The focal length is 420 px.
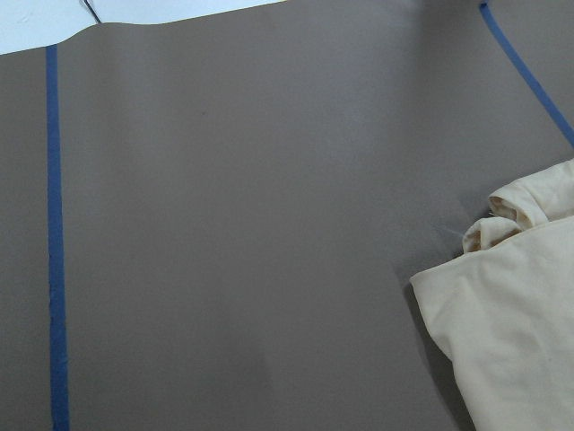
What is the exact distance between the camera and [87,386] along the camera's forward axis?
0.249 m

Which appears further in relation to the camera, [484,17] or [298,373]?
[484,17]

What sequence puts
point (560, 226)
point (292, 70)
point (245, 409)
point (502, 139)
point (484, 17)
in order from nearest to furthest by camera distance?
point (245, 409)
point (560, 226)
point (502, 139)
point (292, 70)
point (484, 17)

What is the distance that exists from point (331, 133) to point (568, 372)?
226 millimetres

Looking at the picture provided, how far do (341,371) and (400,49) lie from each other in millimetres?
281

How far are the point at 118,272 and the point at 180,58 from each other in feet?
0.657

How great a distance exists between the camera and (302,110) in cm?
34.3

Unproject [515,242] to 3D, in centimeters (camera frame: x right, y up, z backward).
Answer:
(15.4, -1.7, -28.2)

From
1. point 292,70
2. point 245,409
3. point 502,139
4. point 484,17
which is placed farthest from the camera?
point 484,17

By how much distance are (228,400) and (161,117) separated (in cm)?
22.3

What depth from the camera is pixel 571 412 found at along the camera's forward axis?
24.1cm

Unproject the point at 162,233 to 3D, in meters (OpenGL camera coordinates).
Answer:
(-0.088, -0.011, -0.295)

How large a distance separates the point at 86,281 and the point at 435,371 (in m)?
0.231

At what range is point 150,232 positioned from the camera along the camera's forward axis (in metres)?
0.295

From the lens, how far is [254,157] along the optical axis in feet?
1.060

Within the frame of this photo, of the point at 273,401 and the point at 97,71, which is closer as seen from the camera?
the point at 273,401

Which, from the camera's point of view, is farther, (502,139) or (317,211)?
(502,139)

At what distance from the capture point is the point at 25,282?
278 mm

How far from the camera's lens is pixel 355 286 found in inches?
10.85

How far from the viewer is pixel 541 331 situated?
0.860 feet

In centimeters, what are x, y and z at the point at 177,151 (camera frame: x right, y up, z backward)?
(-8.6, 5.2, -32.6)

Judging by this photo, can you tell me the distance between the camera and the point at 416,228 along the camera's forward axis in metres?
0.295
